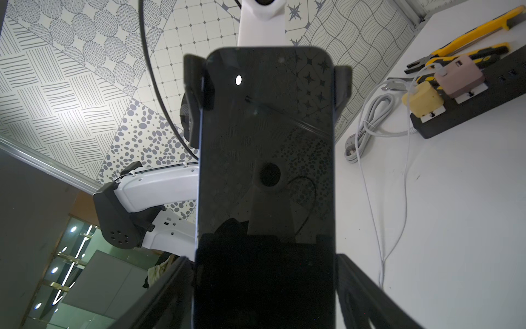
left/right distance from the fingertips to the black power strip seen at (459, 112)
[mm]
right 328

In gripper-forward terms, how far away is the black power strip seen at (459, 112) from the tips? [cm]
24.6

